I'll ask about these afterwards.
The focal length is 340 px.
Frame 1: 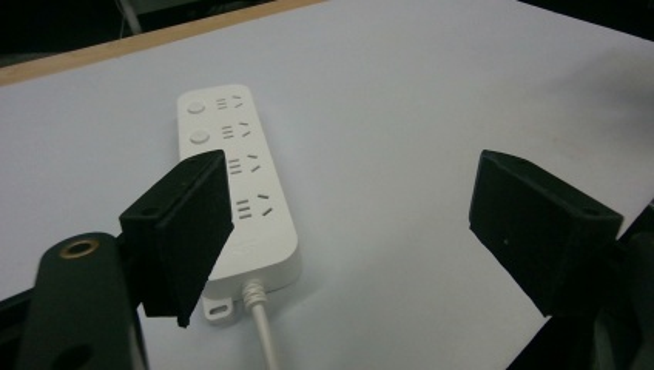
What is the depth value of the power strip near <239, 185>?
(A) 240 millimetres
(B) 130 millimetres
(A) 240 millimetres
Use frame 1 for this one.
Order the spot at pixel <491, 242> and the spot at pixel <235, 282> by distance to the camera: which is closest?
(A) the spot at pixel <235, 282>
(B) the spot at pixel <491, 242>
(B) the spot at pixel <491, 242>
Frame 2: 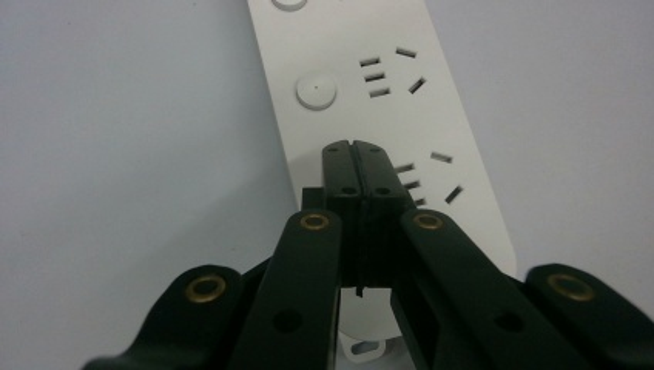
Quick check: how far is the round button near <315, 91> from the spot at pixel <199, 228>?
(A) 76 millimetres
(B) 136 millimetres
(A) 76 millimetres
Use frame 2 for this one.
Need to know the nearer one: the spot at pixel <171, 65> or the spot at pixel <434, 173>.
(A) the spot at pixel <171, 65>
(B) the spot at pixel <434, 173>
(B) the spot at pixel <434, 173>
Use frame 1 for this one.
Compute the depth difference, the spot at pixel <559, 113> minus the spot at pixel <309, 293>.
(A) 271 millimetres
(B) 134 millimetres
(B) 134 millimetres
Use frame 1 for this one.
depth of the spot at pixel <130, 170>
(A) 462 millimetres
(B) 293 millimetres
(B) 293 millimetres
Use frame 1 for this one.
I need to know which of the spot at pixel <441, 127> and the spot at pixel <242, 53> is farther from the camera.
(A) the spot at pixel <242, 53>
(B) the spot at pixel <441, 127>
(A) the spot at pixel <242, 53>
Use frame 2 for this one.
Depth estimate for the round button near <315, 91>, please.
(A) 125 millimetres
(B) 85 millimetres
(A) 125 millimetres
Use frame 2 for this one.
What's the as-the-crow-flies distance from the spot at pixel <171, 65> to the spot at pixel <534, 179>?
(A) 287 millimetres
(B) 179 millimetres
(B) 179 millimetres
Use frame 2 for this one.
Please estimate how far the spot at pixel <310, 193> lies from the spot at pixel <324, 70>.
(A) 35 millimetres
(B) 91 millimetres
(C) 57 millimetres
(C) 57 millimetres
